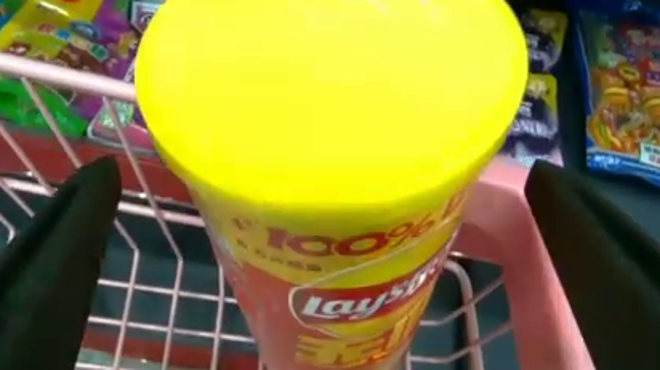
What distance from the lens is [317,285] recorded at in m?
0.10

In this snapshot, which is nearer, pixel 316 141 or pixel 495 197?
pixel 316 141

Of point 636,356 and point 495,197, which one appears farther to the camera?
point 495,197

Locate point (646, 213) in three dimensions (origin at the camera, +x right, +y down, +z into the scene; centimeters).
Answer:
(27.5, 2.6, 47.5)

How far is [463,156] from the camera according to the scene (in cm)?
8.2

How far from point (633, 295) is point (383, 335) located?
60 mm

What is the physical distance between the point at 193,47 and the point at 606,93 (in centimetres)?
50.2

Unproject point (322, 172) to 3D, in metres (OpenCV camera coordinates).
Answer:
(-0.001, -0.002, 0.078)

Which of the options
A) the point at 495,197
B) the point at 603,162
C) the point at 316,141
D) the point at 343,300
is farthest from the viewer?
the point at 603,162

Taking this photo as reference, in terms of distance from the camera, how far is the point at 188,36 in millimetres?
89

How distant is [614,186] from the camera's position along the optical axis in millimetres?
484

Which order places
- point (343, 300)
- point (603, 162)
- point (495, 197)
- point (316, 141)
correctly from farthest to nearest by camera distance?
point (603, 162), point (495, 197), point (343, 300), point (316, 141)

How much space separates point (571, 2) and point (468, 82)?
22.43 inches

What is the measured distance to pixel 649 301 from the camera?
0.09 metres

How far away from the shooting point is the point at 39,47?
41.2 centimetres

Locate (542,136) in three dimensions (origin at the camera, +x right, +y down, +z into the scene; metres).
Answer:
(0.190, -0.043, 0.486)

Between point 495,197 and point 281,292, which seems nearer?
point 281,292

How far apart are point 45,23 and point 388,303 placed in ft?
1.46

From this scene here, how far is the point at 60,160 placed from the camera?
15.93 inches

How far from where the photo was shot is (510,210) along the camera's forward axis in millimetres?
193

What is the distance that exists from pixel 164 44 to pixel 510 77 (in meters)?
0.06

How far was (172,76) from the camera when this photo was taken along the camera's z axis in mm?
86
